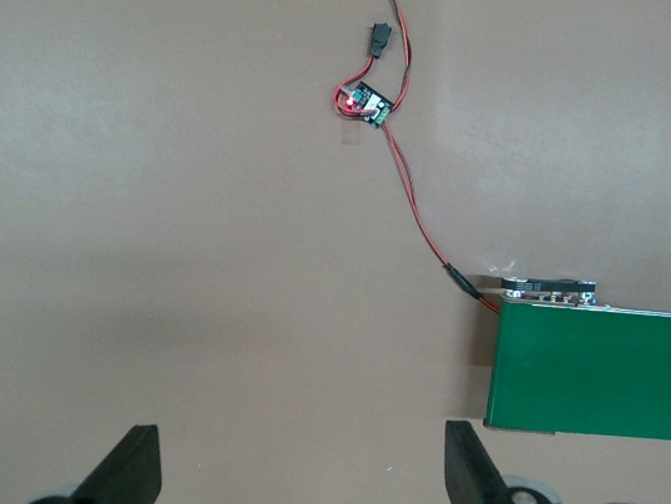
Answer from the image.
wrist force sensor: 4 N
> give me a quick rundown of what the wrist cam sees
A plain grey-beige surface with a green rectangular block at the right edge that has some electronics along its top. Red and black wires run from it up to a small board and a black connector near the top. Dark gripper fingers show at the bottom.
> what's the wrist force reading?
4 N
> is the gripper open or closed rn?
Open
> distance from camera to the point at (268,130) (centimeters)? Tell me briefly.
The point at (268,130) sits 58.4 centimeters from the camera.
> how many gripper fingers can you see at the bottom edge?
Two
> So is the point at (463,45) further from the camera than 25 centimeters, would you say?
Yes
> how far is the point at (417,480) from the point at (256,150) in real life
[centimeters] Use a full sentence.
Measured in 3D, the distance from the point at (256,150) to the point at (417,480) is 47.9 centimeters.
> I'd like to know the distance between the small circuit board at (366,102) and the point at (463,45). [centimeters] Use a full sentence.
The actual distance between the small circuit board at (366,102) and the point at (463,45) is close to 13.7 centimeters.
